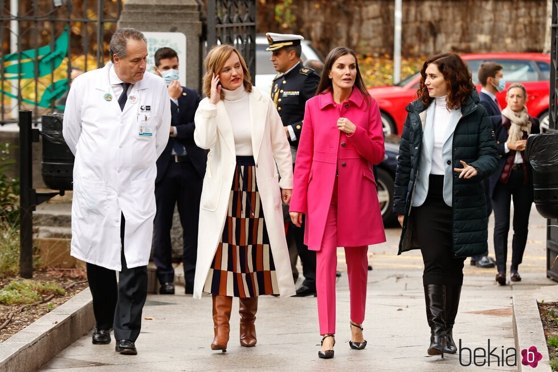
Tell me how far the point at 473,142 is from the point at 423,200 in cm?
47

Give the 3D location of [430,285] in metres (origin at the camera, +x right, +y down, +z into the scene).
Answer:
(0.93, 0.62, 10.91)

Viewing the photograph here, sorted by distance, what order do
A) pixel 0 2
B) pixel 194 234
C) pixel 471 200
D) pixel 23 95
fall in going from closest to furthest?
1. pixel 471 200
2. pixel 194 234
3. pixel 0 2
4. pixel 23 95

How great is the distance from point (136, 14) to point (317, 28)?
108 feet

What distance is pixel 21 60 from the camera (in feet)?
62.2

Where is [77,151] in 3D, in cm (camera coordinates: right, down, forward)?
(-128, -22, 1122)

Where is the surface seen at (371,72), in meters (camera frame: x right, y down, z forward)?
(2.41, -2.96, 45.91)

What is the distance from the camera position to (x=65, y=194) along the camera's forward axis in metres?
19.1

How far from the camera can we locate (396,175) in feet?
36.1

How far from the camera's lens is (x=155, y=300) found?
14.5 metres

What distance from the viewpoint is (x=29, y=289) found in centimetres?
1255

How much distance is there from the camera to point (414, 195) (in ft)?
35.7

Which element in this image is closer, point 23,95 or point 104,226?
point 104,226

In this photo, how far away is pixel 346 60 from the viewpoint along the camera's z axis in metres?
11.2

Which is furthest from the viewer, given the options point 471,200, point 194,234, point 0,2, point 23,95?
point 23,95

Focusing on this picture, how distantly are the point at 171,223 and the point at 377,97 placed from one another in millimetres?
16197

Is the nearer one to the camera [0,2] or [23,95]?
[0,2]

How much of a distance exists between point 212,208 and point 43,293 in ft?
7.24

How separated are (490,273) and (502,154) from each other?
6.04 ft

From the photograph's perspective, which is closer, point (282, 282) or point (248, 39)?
point (282, 282)

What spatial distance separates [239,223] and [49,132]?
255 cm

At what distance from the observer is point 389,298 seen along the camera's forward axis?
48.4 feet

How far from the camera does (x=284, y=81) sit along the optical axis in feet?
47.0
